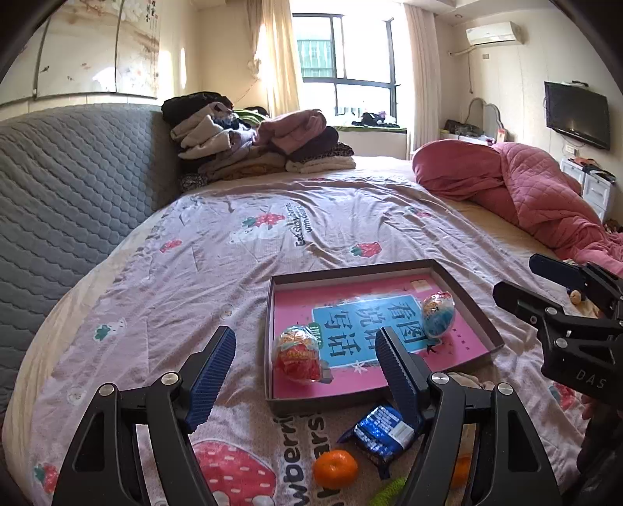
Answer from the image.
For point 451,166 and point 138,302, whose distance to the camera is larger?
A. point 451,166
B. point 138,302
A.

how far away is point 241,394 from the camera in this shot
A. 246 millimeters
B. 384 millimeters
A.

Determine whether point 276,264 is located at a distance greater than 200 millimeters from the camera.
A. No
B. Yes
B.

